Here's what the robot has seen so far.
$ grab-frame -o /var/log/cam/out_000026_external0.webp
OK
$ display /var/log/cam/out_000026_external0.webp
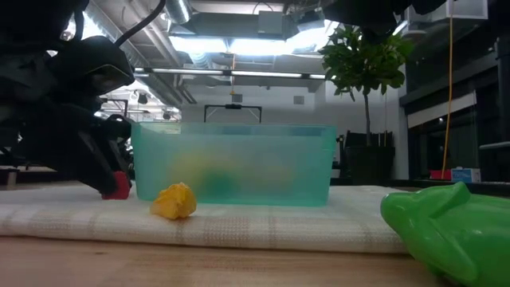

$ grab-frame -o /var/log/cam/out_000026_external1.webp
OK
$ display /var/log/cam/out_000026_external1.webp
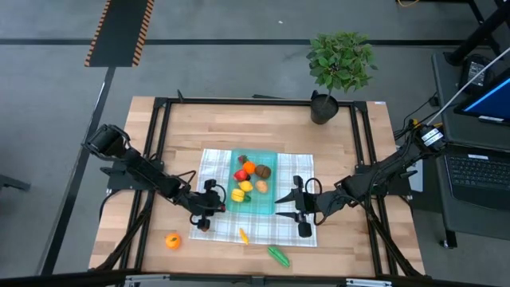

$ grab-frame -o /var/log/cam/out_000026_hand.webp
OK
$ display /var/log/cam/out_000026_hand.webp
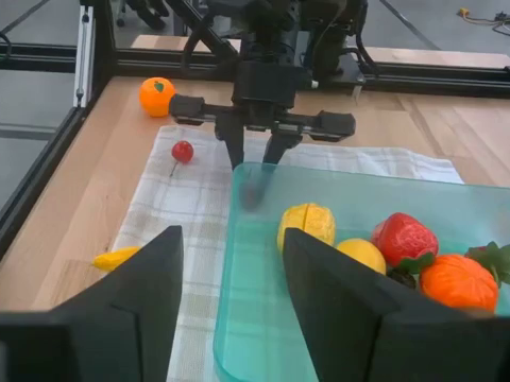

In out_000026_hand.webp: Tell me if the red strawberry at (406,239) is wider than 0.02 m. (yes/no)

Yes

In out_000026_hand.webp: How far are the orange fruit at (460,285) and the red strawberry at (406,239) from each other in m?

About 0.048 m apart.

